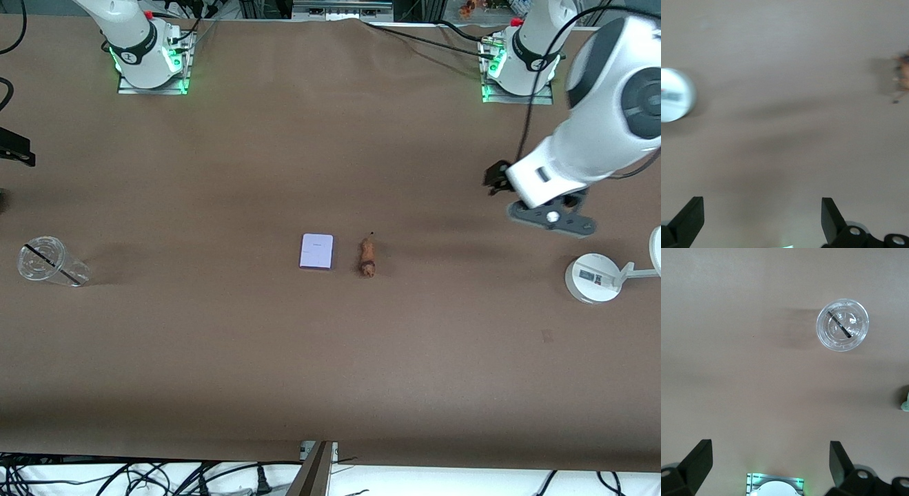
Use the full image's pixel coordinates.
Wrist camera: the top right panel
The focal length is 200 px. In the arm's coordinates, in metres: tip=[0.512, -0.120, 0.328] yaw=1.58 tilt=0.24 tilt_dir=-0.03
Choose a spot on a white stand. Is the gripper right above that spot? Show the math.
White stand: at (663, 95)
Going straight down, the gripper lands at: (772, 108)
Error right in the image ≈ -0.238 m
Error up in the image ≈ 0.041 m
Image right, in the arm's axes = (cos(yaw), sin(yaw)) = (cos(1.58), sin(1.58)) = (-0.009, 1.000)
Image up, in the arm's axes = (-sin(yaw), cos(yaw)) = (-1.000, -0.009)
Move = error right * image right + error up * image up = -0.238 * (-0.009, 1.000) + 0.041 * (-1.000, -0.009) = (-0.039, -0.238) m
Goal = tip + move = (0.512, -0.120) + (-0.039, -0.238) = (0.473, -0.358) m
Distance to move = sqrt((-0.039)^2 + (-0.238)^2) = 0.241 m
Lined up (within 0.02 m)? 0.241 >= 0.02, so no
